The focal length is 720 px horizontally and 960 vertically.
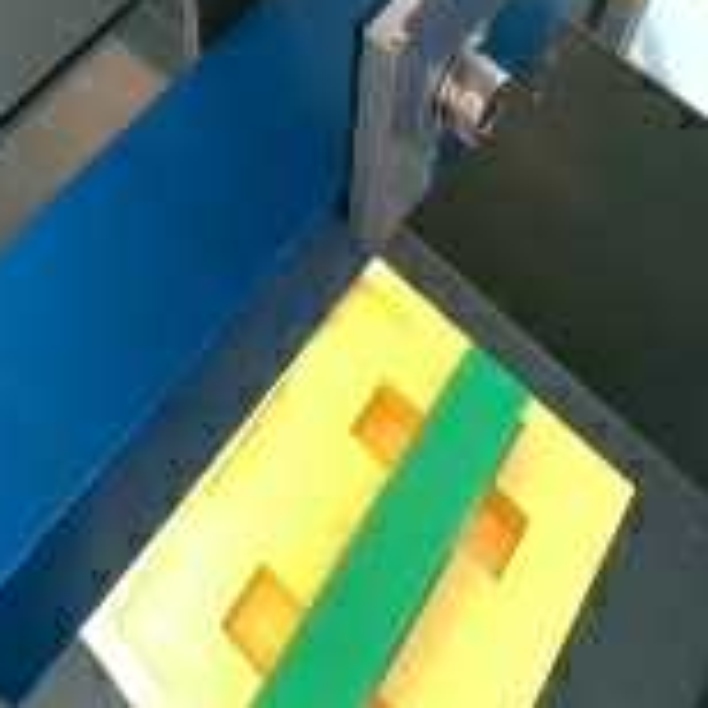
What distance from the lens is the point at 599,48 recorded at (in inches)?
14.67

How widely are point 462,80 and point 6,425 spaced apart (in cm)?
8.6

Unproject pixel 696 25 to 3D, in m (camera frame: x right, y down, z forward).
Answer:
(0.261, -0.190, 0.569)

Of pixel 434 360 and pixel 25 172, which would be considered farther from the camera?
pixel 25 172

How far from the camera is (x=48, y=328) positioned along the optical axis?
11.8 cm

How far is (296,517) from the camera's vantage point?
37.5 centimetres

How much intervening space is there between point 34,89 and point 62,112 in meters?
0.031

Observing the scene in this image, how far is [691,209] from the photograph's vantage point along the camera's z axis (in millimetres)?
379

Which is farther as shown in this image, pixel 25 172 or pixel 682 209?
pixel 25 172

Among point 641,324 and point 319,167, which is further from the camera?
point 641,324

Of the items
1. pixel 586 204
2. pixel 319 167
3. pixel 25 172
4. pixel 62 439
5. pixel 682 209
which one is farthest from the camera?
pixel 25 172

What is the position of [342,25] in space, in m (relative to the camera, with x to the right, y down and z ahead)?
(-0.002, -0.053, 0.152)

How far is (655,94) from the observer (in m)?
0.365

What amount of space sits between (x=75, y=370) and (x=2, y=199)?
1.424 ft

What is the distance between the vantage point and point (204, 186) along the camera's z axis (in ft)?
0.436

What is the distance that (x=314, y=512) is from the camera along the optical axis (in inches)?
14.83

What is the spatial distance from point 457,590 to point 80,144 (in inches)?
14.02

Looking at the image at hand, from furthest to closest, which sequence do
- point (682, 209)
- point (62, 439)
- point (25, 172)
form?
point (25, 172), point (682, 209), point (62, 439)

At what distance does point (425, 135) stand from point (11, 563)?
0.283ft

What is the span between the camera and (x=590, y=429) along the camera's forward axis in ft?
1.547

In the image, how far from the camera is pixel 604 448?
46.8 centimetres

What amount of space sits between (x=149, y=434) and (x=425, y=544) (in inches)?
9.71

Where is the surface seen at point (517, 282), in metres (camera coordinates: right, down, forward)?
(0.103, -0.035, 0.475)
